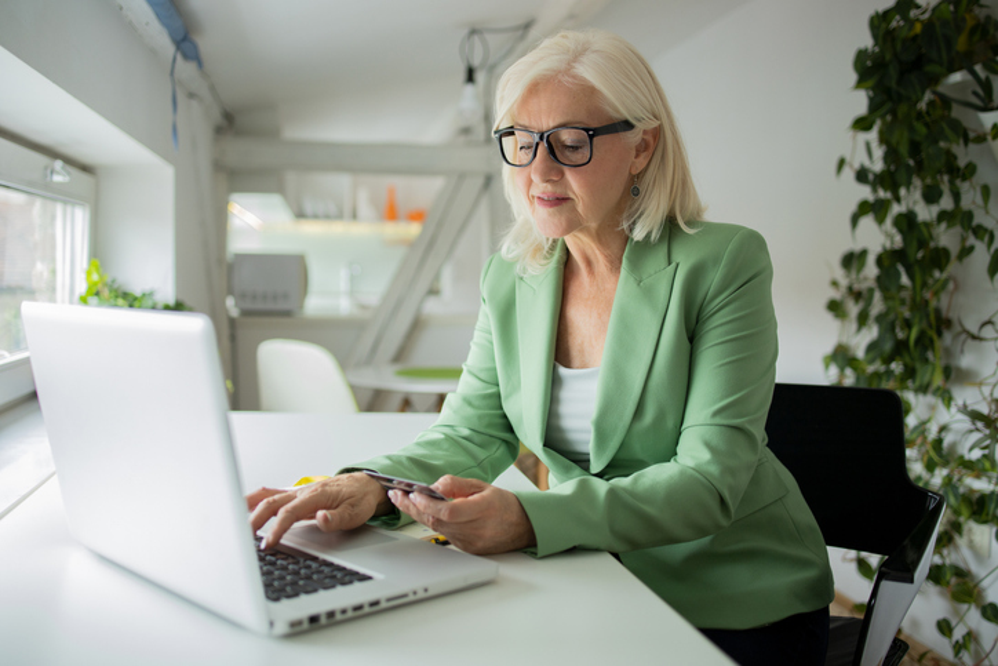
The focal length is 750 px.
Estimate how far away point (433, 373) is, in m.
4.117
